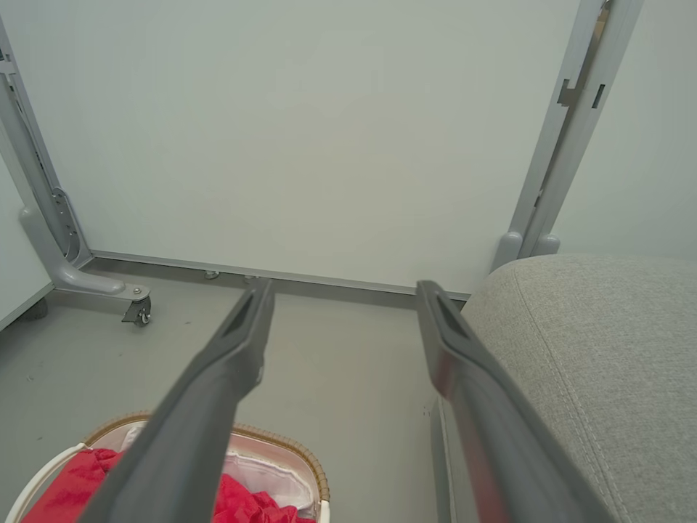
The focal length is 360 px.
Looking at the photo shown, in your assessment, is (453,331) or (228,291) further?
(228,291)

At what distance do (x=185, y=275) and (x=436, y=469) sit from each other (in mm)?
768

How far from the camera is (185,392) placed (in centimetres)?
6.7

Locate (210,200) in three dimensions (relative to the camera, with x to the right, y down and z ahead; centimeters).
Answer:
(-29.4, -13.1, 75.3)

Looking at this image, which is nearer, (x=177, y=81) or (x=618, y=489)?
(x=618, y=489)

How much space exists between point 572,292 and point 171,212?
761 mm

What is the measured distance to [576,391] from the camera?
0.880ft

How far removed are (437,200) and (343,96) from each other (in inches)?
9.93

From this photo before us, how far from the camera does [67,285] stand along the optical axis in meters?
0.735

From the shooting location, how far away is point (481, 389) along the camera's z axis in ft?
0.235

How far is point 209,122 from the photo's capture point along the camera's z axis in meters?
0.669

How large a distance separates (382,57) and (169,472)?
0.646m

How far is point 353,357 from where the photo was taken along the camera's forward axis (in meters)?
0.727

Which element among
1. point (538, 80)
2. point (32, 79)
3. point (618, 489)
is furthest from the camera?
point (32, 79)

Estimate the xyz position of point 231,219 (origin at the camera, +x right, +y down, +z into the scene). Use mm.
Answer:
(-253, -92, 768)

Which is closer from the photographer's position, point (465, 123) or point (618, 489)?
point (618, 489)

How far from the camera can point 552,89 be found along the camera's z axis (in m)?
0.577

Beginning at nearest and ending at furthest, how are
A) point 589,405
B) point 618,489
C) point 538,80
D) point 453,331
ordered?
point 453,331 < point 618,489 < point 589,405 < point 538,80

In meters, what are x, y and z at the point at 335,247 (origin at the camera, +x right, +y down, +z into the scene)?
(-0.027, -0.030, 0.772)

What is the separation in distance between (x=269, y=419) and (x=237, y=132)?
527 mm

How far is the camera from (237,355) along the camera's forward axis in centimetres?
7.8

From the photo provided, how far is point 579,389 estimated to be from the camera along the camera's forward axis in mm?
269

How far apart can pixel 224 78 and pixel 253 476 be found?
635mm
